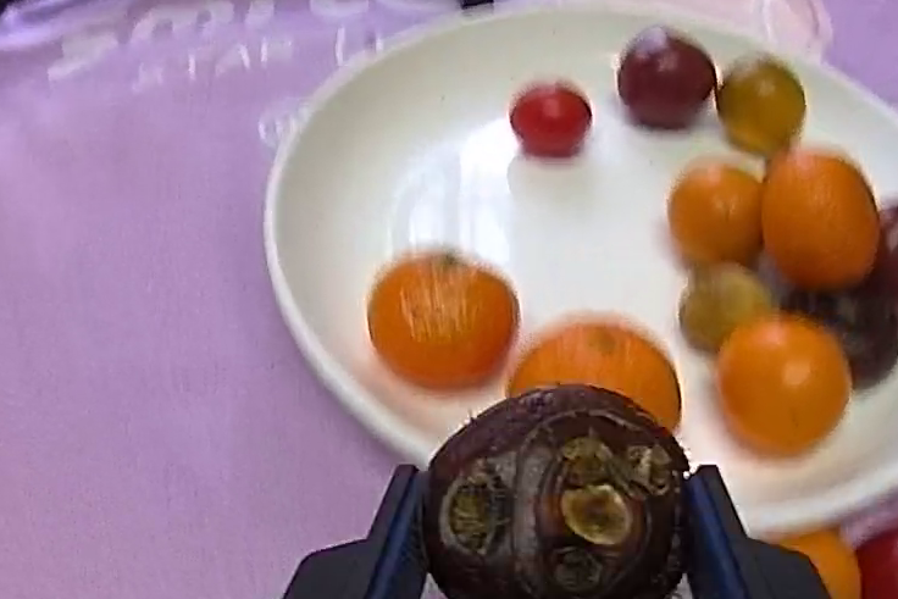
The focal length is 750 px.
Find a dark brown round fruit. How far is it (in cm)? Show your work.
Pixel: (554, 499)
Edge pixels: (422, 513), (678, 526)
Apparent span = √((678 − 422)² + (526 − 513)²) = 256 px
True span ≈ 3.7 cm
Depth = focal length × true span ÷ apparent span = 750 × 3.7 ÷ 256 = 10.8 cm
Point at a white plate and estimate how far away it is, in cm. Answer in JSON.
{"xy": [405, 157], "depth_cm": 28.1}
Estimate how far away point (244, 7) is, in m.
0.373
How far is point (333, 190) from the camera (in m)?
0.253
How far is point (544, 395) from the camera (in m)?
0.113
